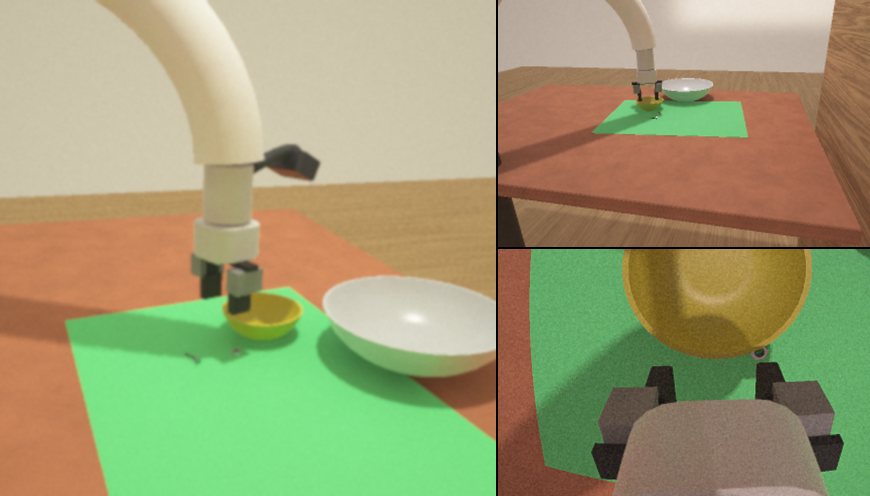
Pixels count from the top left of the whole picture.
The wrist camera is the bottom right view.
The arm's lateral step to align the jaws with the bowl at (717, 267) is 2 mm right.
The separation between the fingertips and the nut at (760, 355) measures 52 mm.
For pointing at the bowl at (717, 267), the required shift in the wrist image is up.
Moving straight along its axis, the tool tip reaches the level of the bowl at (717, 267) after 40 mm.
